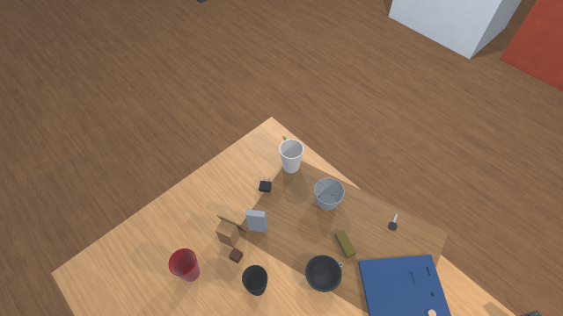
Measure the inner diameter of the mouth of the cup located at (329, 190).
3.5 inches

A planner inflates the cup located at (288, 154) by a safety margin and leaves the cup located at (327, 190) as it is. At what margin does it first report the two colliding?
3.8 inches

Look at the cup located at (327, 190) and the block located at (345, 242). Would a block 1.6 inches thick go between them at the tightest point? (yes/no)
Yes

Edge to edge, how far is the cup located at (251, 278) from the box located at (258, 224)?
5.2 inches

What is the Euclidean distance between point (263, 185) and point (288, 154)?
5.6 inches

